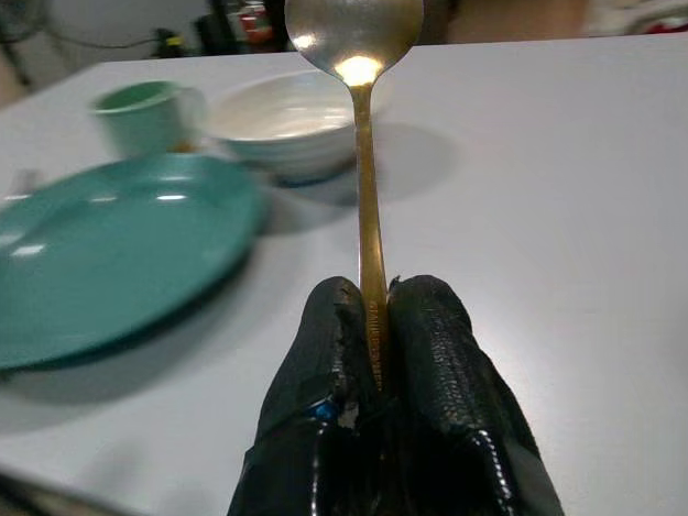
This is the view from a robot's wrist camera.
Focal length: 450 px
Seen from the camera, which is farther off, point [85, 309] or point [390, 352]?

Point [85, 309].

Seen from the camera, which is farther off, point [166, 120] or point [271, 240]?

Point [166, 120].

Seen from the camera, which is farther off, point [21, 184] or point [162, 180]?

Point [21, 184].

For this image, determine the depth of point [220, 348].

0.25 meters.

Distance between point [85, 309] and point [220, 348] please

0.10 meters.

